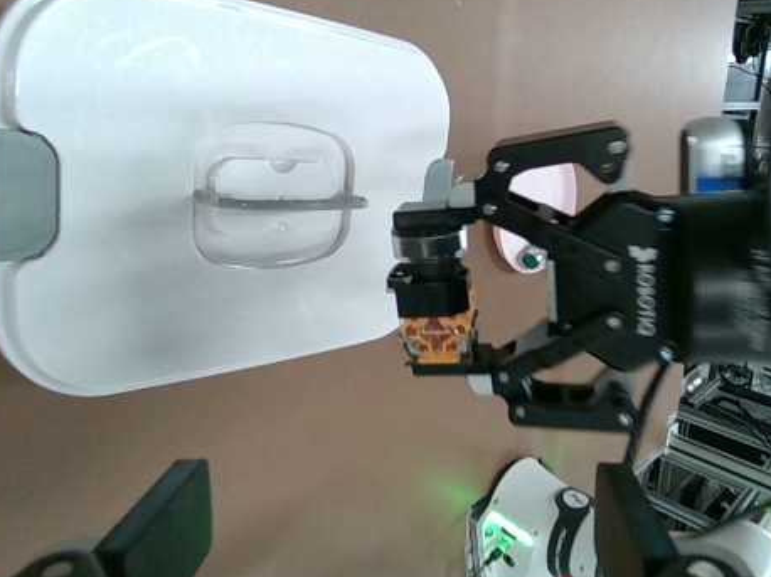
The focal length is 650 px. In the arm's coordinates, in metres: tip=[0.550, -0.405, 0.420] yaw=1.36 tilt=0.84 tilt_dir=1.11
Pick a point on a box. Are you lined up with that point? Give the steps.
Box: at (152, 58)
Spot straight below the gripper: (47, 280)
Error right in the image: about 0.071 m
Error up in the image: about 0.112 m
Image right, in the arm's axes = (cos(yaw), sin(yaw)) = (cos(1.36), sin(1.36)) = (0.209, 0.978)
Image up, in the arm's axes = (-sin(yaw), cos(yaw)) = (-0.978, 0.209)
Move = error right * image right + error up * image up = 0.071 * (0.209, 0.978) + 0.112 * (-0.978, 0.209) = (-0.095, 0.093) m
Goal = tip + move = (0.550, -0.405) + (-0.095, 0.093) = (0.455, -0.312) m
Distance to move = sqrt((-0.095)^2 + 0.093^2) = 0.133 m
Lined up (within 0.02 m)? 0.133 >= 0.02, so no
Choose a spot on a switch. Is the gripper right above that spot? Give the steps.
Switch: at (435, 296)
Spot straight below the gripper: (47, 280)
Error right in the image: about 0.113 m
Error up in the image: about 0.001 m
Image right, in the arm's axes = (cos(yaw), sin(yaw)) = (cos(1.36), sin(1.36)) = (0.209, 0.978)
Image up, in the arm's axes = (-sin(yaw), cos(yaw)) = (-0.978, 0.209)
Move = error right * image right + error up * image up = 0.113 * (0.209, 0.978) + 0.001 * (-0.978, 0.209) = (0.023, 0.111) m
Goal = tip + move = (0.550, -0.405) + (0.023, 0.111) = (0.573, -0.294) m
Distance to move = sqrt(0.023^2 + 0.111^2) = 0.113 m
Lined up (within 0.02 m)? 0.113 >= 0.02, so no
